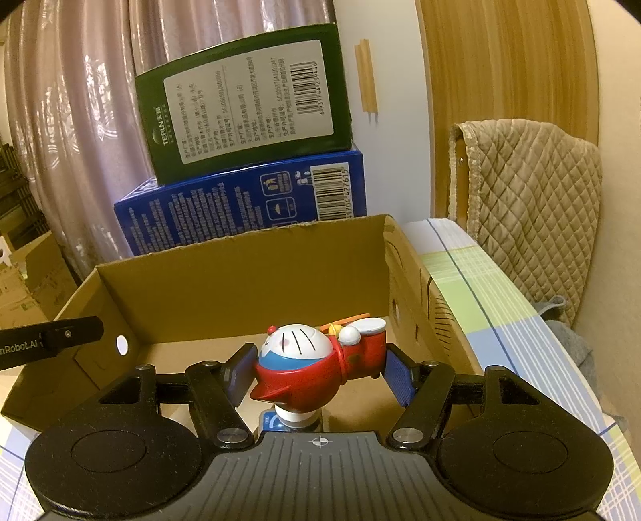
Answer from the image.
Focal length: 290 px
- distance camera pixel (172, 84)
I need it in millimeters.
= 216
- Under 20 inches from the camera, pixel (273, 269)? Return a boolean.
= true
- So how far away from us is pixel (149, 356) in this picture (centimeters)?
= 33.4
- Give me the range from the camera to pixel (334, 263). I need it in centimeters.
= 29.8
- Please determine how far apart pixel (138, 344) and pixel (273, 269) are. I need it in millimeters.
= 226
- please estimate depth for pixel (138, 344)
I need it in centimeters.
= 34.3
